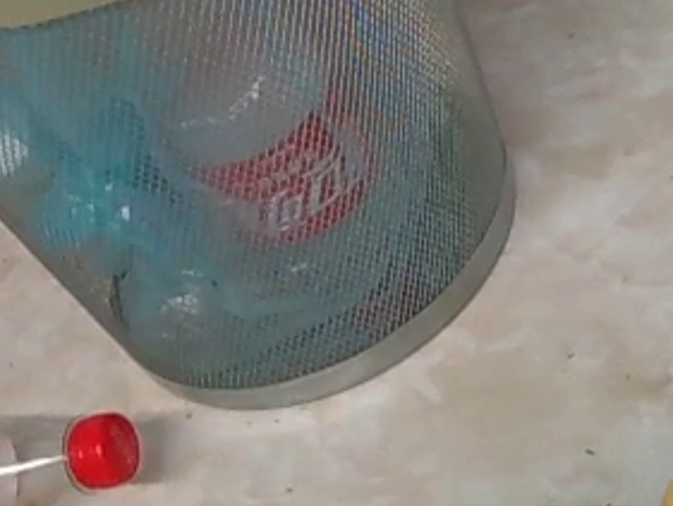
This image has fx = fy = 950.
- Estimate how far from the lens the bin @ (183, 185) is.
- Around 13.1 inches
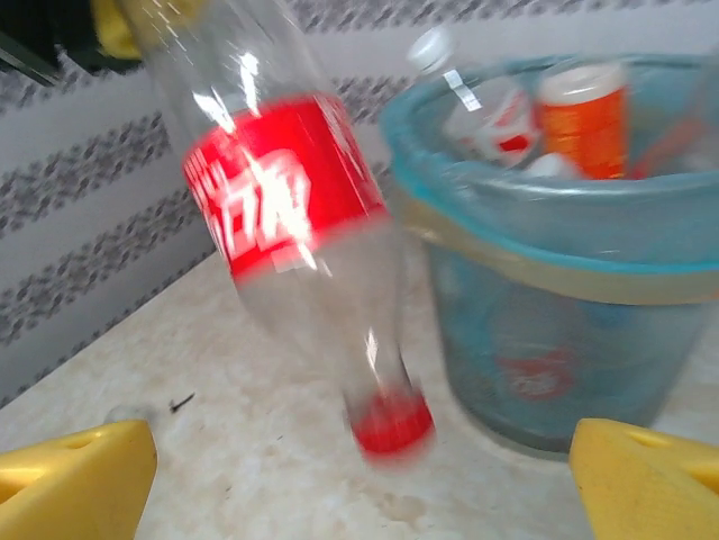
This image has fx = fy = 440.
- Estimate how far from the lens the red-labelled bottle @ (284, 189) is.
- Around 5.5 inches
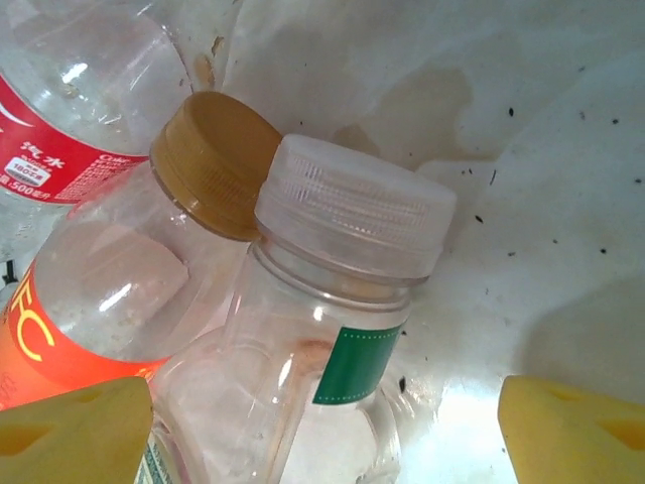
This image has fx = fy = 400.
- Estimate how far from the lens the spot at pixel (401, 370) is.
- Around 4.7 inches
